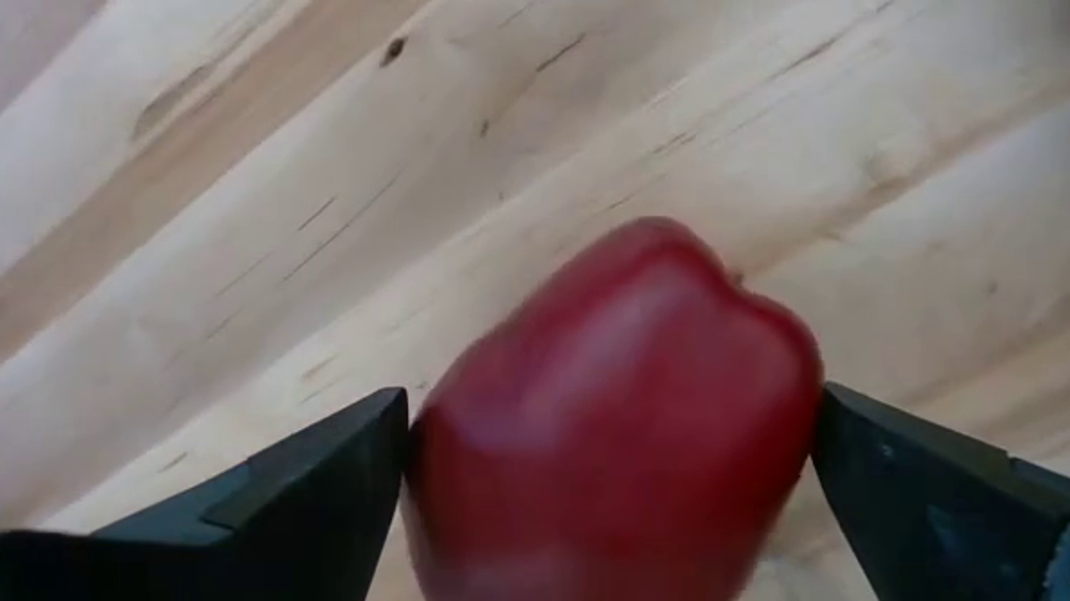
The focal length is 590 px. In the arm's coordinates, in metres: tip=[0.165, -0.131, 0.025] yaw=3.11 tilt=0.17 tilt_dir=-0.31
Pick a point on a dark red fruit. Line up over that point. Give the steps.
Dark red fruit: pixel (610, 427)
Spot straight below the gripper: (619, 411)
Offset right in the image ≈ 0.000 m
Offset up in the image ≈ 0.005 m (as if seen from straight overhead; perspective puts the point's pixel below the landing spot)
Image right, in the arm's axes = (cos(yaw), sin(yaw)) = (cos(3.11), sin(3.11)) = (-1.000, 0.032)
Image up, in the arm's axes = (-sin(yaw), cos(yaw)) = (-0.032, -1.000)
Move = offset right × image right + offset up × image up = 0.000 × (-1.000, 0.032) + 0.005 × (-0.032, -1.000) = (0.000, -0.005) m
New position = tip + move = (0.165, -0.131) + (0.000, -0.005) = (0.165, -0.136) m
Length of the move = √(0.000² + (-0.005)²) = 0.005 m
Lined up to begin with (within 0.02 m)? 0.005 < 0.02, so yes
